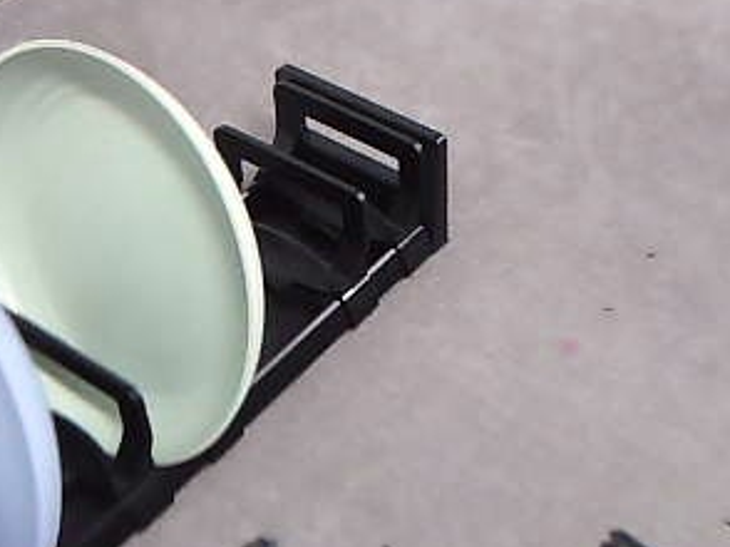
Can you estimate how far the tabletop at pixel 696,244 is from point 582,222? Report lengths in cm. 6.9 cm
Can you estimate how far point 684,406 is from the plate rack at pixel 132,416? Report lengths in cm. 27.7 cm
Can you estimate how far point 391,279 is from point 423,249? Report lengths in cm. 2.9 cm
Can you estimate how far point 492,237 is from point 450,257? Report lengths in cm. 3.0 cm
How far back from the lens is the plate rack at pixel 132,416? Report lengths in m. 0.527 m
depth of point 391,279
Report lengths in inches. 25.3 in
